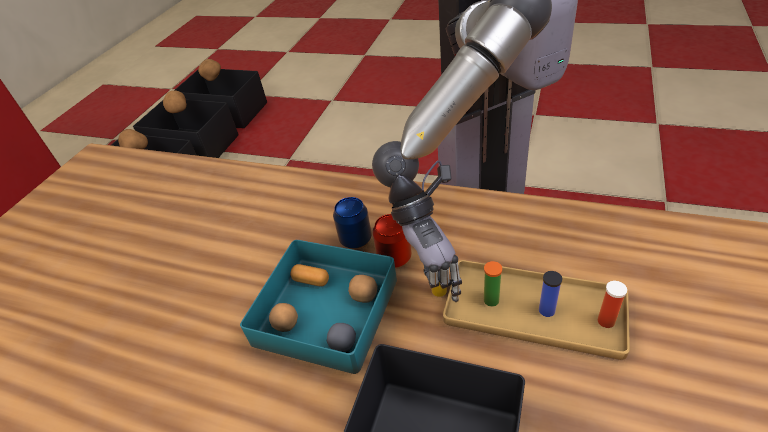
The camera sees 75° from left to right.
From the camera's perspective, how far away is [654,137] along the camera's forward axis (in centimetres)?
247.3

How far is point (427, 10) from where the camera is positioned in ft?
12.905

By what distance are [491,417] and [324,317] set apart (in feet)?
1.041

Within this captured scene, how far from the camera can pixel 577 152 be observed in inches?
96.65

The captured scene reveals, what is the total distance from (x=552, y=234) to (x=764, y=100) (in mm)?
2402

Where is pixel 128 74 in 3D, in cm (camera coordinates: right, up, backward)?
(-186.9, 103.5, -369.0)

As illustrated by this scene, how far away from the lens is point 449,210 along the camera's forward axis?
1031 mm

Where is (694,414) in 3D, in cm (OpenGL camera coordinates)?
(42.1, -26.9, -68.4)

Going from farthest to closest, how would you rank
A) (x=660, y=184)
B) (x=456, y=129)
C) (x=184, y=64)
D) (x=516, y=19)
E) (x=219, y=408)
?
(x=184, y=64) > (x=660, y=184) > (x=456, y=129) > (x=219, y=408) > (x=516, y=19)

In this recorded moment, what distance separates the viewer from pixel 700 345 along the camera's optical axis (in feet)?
2.480

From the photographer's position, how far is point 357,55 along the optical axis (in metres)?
3.497

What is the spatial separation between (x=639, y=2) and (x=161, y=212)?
12.218 ft

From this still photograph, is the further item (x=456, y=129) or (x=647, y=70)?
(x=647, y=70)

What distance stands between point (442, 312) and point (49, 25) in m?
4.012

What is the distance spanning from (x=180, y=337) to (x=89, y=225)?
1.438 feet

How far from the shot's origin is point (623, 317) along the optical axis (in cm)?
79.7

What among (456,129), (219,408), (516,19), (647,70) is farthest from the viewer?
(647,70)

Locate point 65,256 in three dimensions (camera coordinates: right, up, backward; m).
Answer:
(-0.669, -0.085, -1.059)

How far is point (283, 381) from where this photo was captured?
2.592ft

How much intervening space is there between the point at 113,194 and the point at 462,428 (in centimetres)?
96.8

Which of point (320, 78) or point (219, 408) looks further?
point (320, 78)

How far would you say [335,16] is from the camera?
405.4cm
